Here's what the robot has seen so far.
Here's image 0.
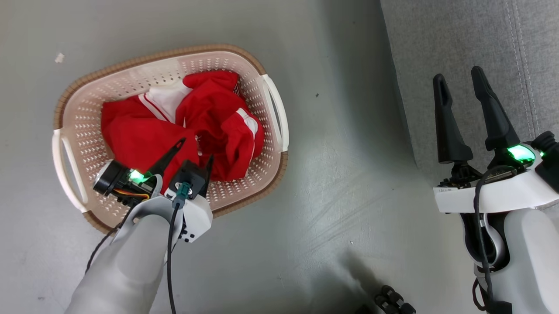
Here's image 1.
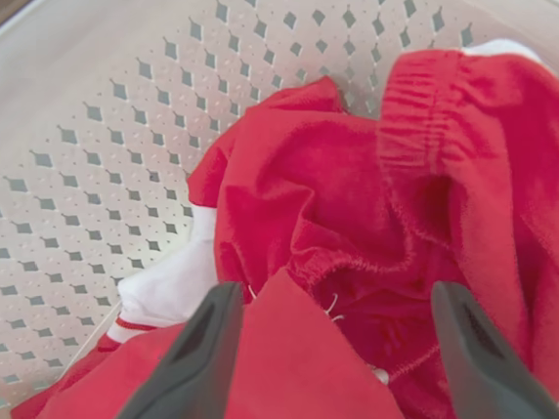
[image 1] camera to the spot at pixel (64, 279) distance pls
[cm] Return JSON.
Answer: {"value_cm": 22.4}
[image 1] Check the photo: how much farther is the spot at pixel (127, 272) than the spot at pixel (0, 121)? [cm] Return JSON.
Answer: {"value_cm": 8.7}
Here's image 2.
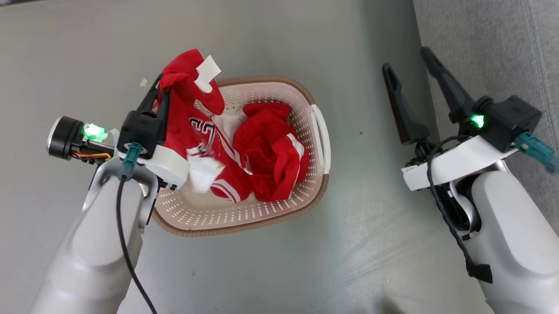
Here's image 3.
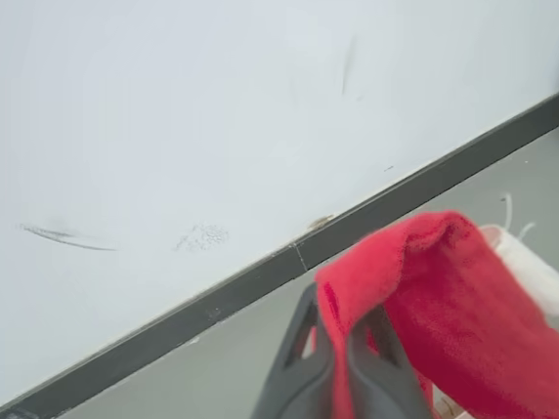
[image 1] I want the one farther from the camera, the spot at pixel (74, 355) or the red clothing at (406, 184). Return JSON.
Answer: {"value": "spot at pixel (74, 355)"}
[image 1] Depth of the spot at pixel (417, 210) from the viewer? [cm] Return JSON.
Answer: {"value_cm": 14.9}
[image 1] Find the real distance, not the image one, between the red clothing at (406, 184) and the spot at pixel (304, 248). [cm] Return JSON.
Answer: {"value_cm": 5.8}
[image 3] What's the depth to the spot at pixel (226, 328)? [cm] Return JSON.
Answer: {"value_cm": 51.0}
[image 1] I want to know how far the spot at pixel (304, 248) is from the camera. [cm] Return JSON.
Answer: {"value_cm": 18.5}
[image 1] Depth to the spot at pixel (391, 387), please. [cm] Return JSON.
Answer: {"value_cm": 19.0}
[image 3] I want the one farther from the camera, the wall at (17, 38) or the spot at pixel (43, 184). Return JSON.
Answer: {"value": "spot at pixel (43, 184)"}
